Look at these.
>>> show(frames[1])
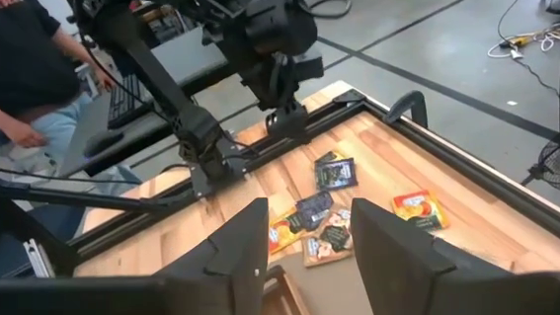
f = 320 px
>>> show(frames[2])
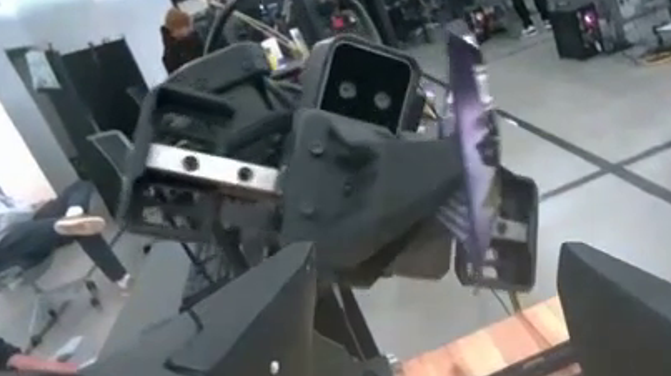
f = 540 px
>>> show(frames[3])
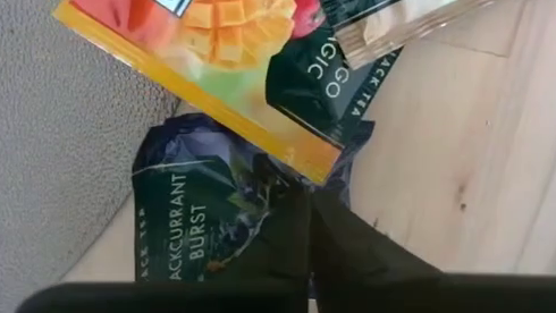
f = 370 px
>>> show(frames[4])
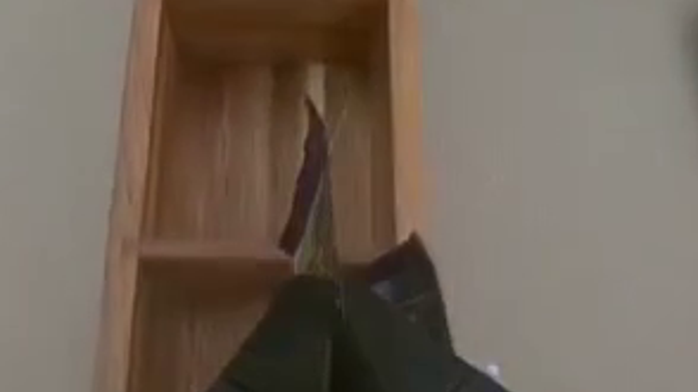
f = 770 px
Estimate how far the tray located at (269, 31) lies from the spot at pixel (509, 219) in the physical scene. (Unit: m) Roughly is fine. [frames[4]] ~0.09 meters
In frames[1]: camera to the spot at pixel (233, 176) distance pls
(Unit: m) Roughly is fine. ~0.69 meters
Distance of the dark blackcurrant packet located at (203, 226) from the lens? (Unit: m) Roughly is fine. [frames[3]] ~0.10 meters
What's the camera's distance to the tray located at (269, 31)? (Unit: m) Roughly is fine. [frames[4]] ~0.23 meters
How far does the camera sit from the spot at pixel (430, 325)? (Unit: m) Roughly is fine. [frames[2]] ~2.15 meters
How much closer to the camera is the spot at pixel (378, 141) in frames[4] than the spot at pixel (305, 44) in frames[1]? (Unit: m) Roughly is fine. 0.15 meters
